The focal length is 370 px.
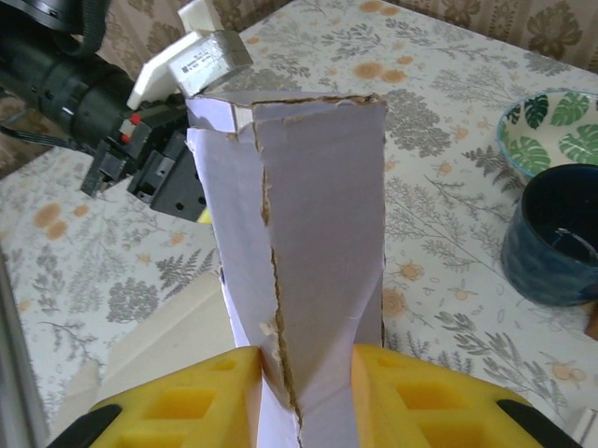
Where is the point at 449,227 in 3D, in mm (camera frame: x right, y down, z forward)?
(148, 4, 365)

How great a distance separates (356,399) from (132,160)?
0.655 ft

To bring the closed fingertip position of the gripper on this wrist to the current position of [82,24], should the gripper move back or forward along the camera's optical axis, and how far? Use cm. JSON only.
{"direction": "forward", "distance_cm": 12.8}

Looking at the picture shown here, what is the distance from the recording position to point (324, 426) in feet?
0.321

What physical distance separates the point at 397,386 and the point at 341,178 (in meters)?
0.042

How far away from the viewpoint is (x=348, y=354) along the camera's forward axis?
0.302 ft

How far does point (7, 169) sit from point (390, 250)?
0.674 metres

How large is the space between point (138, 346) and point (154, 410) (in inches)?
13.43

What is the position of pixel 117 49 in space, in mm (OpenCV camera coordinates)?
(-323, -306, 632)

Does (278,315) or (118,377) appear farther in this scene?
(118,377)

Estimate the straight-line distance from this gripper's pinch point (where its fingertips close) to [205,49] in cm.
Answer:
18.9

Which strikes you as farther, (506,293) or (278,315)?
(506,293)

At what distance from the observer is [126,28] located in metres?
0.623

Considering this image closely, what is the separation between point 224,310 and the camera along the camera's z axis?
36.4 centimetres

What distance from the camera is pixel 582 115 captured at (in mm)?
359

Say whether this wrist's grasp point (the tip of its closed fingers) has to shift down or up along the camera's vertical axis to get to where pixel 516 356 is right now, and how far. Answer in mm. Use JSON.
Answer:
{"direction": "down", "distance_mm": 71}

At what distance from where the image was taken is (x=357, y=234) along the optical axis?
82 mm

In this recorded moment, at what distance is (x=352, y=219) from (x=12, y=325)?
48.6cm

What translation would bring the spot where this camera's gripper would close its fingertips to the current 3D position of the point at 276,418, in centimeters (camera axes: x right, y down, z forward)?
(-0.8, 1.8, 0.6)

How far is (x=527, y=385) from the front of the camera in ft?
0.911

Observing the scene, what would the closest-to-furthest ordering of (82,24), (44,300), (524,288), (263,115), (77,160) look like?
(263,115) < (82,24) < (524,288) < (44,300) < (77,160)

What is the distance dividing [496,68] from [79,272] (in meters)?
0.587

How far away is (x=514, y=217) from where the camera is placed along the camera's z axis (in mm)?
285

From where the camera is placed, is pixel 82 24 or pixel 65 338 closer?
pixel 82 24

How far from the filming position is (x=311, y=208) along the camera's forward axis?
0.241 ft

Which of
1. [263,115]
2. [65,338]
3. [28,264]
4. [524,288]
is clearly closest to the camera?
[263,115]

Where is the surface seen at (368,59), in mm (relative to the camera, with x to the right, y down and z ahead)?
(100, -246, 544)
